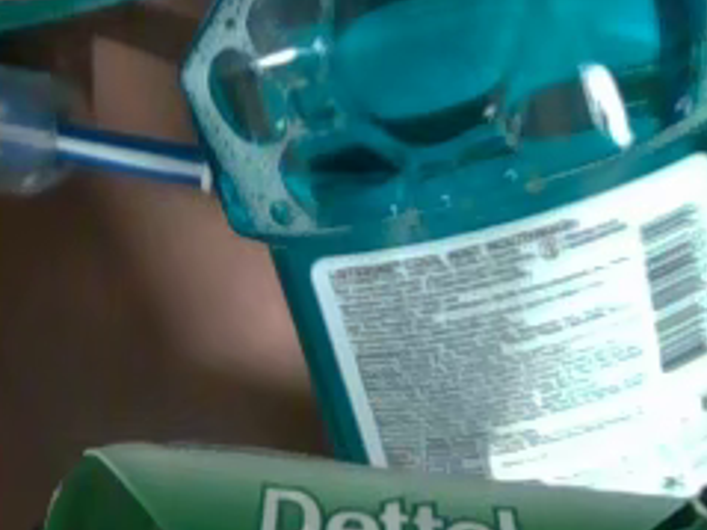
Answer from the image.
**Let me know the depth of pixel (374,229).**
13.1 centimetres

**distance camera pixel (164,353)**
18.2 centimetres

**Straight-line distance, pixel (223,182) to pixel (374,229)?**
2.2 centimetres

